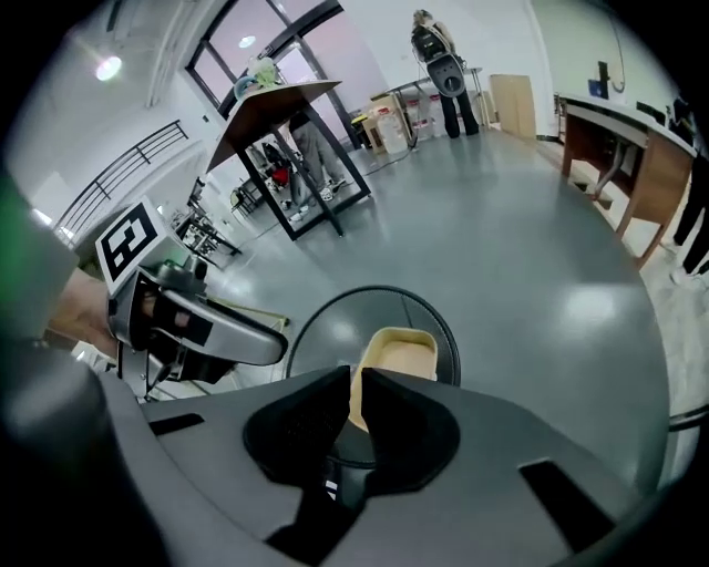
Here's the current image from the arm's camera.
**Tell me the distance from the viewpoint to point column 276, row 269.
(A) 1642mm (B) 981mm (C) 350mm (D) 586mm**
(B)

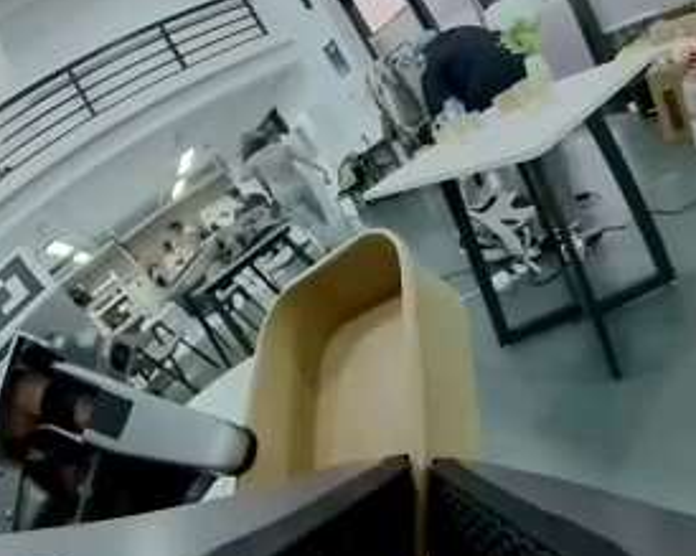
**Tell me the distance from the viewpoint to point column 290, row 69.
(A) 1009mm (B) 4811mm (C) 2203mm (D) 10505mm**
(B)

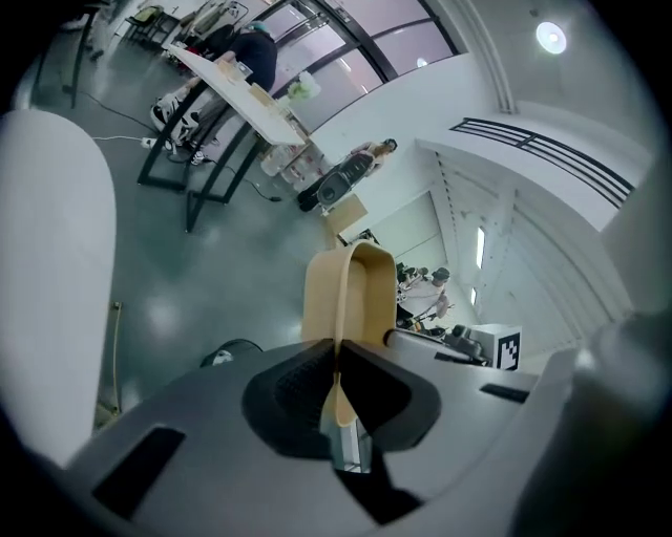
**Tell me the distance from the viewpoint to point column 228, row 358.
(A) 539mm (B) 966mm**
(A)

